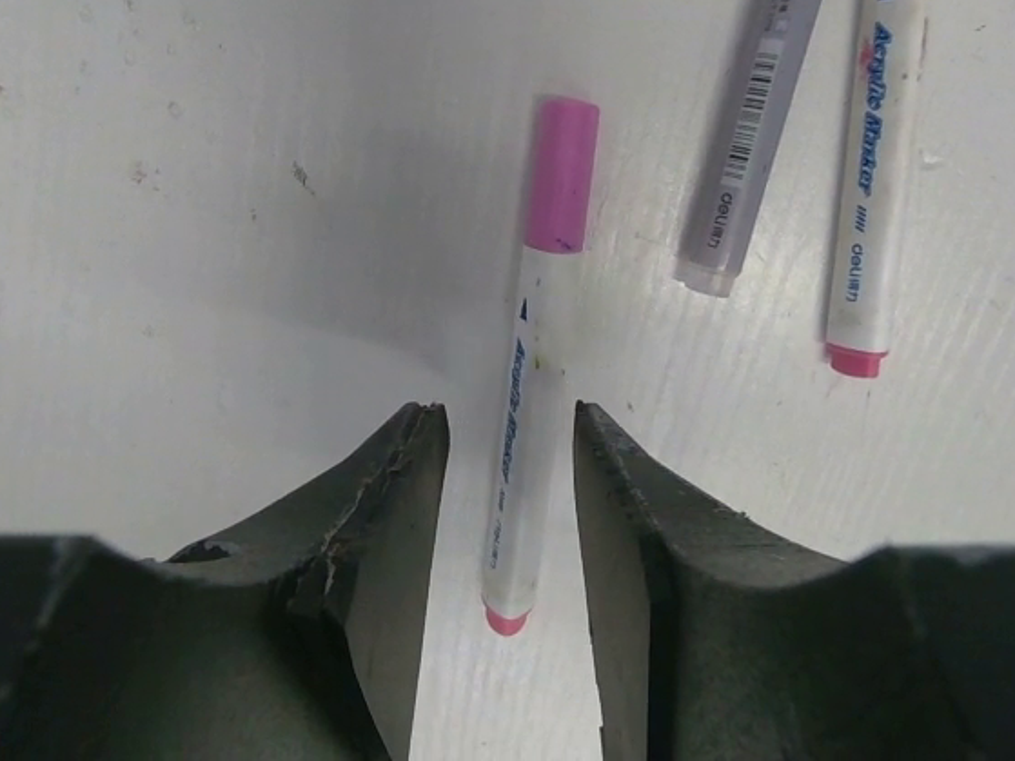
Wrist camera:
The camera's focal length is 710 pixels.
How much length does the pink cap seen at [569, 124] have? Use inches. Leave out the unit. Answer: 1.2
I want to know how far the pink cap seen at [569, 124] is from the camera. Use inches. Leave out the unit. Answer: 5.7
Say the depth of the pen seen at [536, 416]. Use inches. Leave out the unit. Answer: 6.5
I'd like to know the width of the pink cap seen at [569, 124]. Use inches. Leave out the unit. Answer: 0.5
